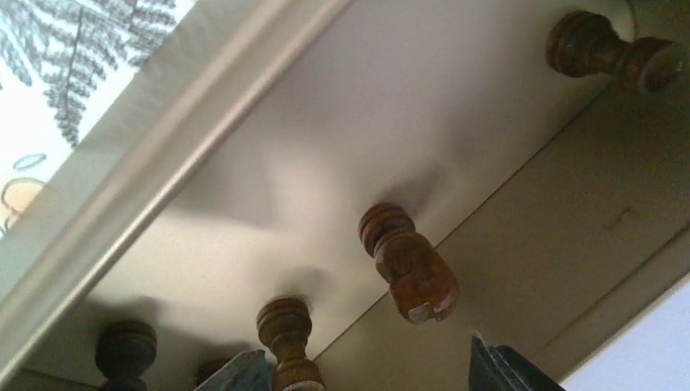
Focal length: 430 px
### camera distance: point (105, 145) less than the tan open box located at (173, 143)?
no

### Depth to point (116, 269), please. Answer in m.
0.115

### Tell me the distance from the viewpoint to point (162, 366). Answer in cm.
13.7

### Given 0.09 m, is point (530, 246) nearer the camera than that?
no

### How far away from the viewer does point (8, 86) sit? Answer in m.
0.091

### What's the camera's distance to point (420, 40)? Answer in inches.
4.3

